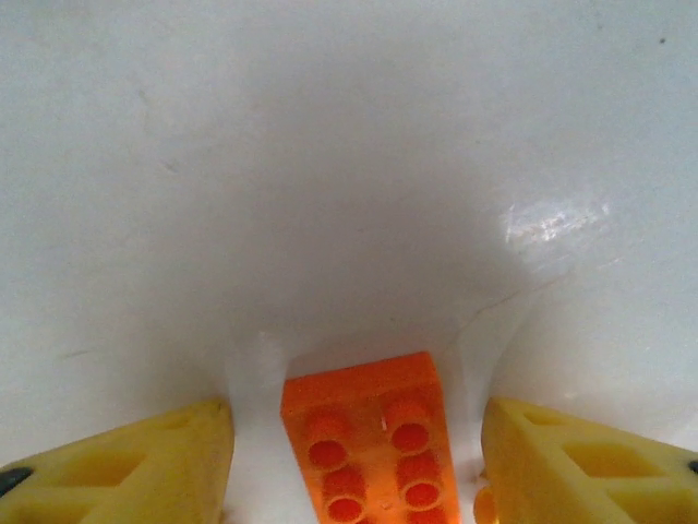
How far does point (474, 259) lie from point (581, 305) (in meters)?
0.03

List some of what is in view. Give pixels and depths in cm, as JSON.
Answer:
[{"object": "orange brick", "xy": [365, 427], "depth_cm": 8.2}]

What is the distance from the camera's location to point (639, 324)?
0.09 m

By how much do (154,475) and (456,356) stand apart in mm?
59

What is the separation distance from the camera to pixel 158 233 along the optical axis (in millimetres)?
76

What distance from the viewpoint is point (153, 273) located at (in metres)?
0.08

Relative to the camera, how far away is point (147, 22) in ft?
0.21

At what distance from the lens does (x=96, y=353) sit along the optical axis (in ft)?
0.28

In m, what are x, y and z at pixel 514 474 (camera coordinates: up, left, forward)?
(-0.039, -0.030, 0.077)

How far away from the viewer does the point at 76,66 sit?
0.214ft

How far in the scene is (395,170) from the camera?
7.4cm

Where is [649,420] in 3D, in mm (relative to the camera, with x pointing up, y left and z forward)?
(-38, -71, 100)

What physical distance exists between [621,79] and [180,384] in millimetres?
99

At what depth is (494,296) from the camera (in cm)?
8.5

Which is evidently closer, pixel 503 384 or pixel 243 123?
pixel 243 123

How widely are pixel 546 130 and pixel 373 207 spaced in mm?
32
